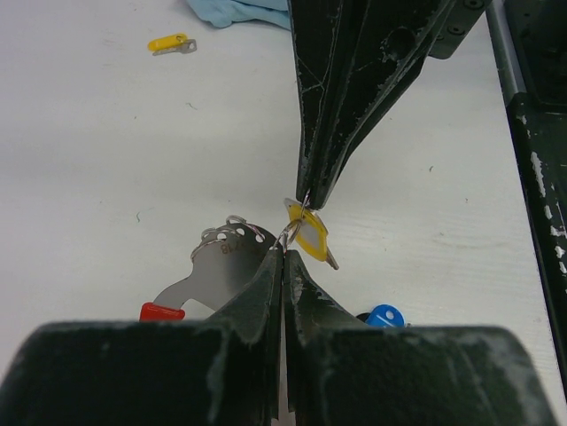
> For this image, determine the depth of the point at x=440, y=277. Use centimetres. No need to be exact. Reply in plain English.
The range from the camera to the point at x=440, y=277 is 24 centimetres.
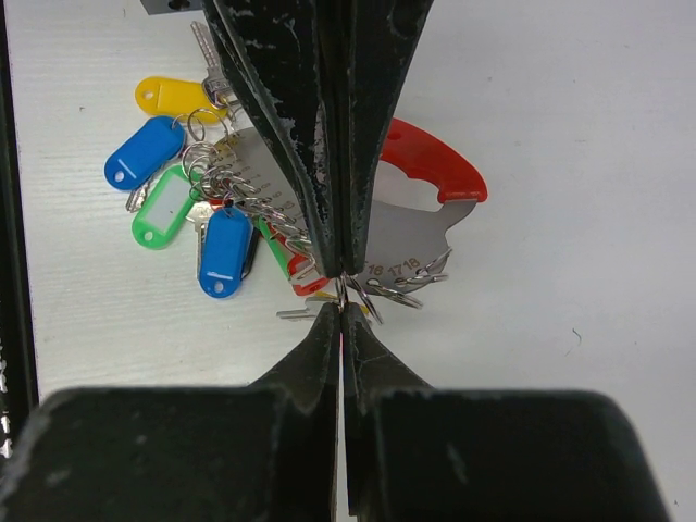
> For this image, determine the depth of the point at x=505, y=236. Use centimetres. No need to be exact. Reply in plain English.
The range from the camera to the point at x=505, y=236 is 25 centimetres.
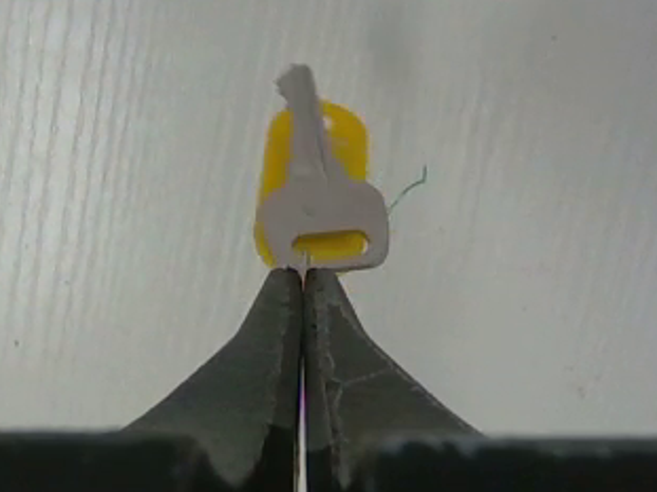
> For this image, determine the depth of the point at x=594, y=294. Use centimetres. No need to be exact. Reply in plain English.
The range from the camera to the point at x=594, y=294 is 24 centimetres.
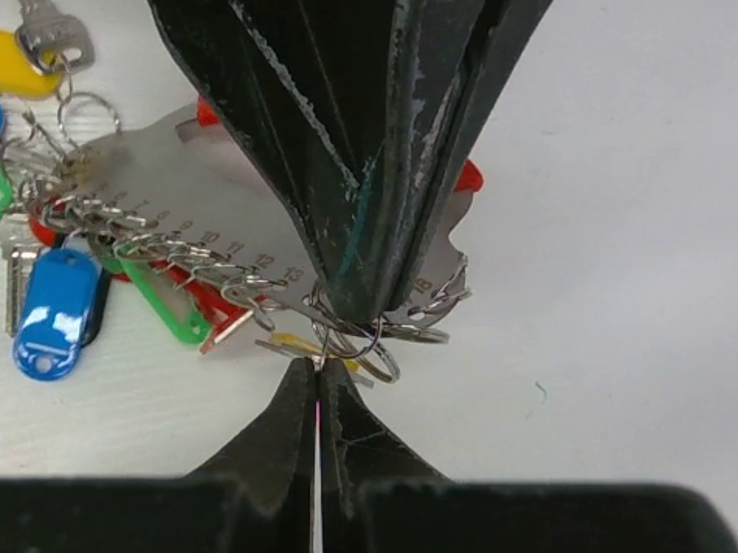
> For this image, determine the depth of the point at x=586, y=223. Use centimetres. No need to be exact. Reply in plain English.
The range from the camera to the point at x=586, y=223 is 30 centimetres.
